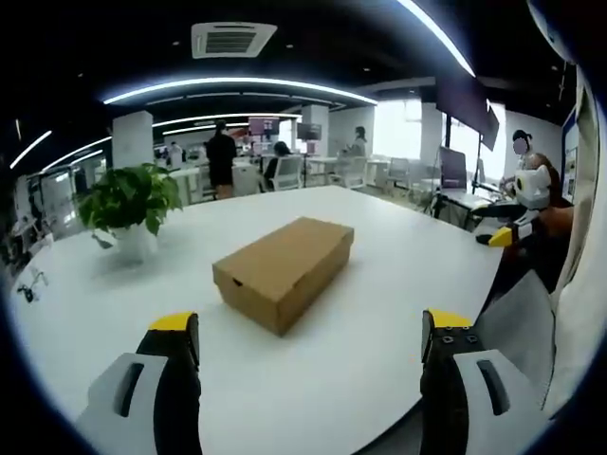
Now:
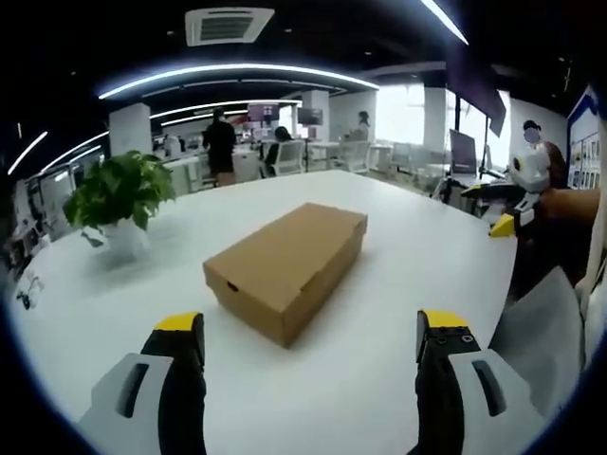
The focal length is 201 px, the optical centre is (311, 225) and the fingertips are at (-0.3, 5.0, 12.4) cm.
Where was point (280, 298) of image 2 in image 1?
[277, 290]
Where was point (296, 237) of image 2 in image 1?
[291, 245]
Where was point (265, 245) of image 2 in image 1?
[264, 251]
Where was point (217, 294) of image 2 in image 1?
[222, 290]
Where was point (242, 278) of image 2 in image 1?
[245, 275]
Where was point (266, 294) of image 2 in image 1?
[265, 288]
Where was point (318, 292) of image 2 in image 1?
[308, 290]
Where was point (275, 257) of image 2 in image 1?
[273, 260]
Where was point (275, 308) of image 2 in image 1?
[272, 298]
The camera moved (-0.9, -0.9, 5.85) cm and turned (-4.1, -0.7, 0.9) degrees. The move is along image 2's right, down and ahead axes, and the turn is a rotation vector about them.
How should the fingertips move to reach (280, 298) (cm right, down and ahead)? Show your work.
Same point in image 1: (277, 290)
Lens distortion: small
Corrected for the turn = (277, 290) rotated by (4.1, 0.7, -0.9) degrees = (281, 275)
Shift in y = 275 - 298 = -23 px
Pixels from centre = 275 - 225 = 50 px
Depth = (focal length × move down - pixels from centre × move ahead) / shift = (201 × (-0.9) - 50 × 5.85) / (-23) = (-180.9 - 292.5) / (-23) = -473.4 / (-23) = 20.6 cm
Right of the camera ≈ -3.2 cm
Down from the camera ≈ 7.8 cm
From the fingertips = (right, down, depth) - fingertips = (-3.2, 7.8, 20.6) - (-0.3, 5.0, 12.4) = (-2.9, 2.8, 8.2) cm
Between the fingers? no
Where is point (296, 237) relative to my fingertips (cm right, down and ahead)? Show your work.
Same point in image 1: (291, 245)
Lens distortion: small
Corrected for the turn = (291, 245) rotated by (4.1, 0.7, -0.9) degrees = (294, 231)
Shift in y = 231 - 237 = -6 px, too small to triangulate
Depth by eye ≈ 33.9 cm
Right of the camera = (x - centre x) × depth / focal length = (296 - 311) × 33.9 / 201 = -2.5 cm
Down from the camera = (y - centre y) × depth / focal length = (237 - 225) × 33.9 / 201 = 2.0 cm
From the fingertips = (right, down, depth) - fingertips = (-2.5, 2.0, 33.9) - (-0.3, 5.0, 12.4) = (-2.2, -3.0, 21.5) cm
Between the fingers? no
